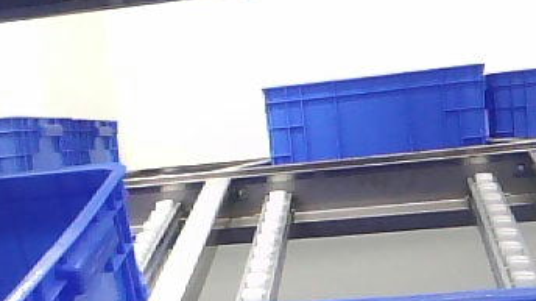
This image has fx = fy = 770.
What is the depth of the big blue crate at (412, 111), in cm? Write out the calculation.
True size ~ 42.4 cm
Edges: (268, 127), (483, 103)
Apparent size = sqrt((483 - 268)**2 + (127 - 103)**2) = 216 px
Distance from the camera = focal length * true size / apparent size = 770 * 42.4 / 216 = 151.1 cm
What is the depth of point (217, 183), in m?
1.193
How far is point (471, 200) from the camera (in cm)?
112.0
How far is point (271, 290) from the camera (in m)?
0.896
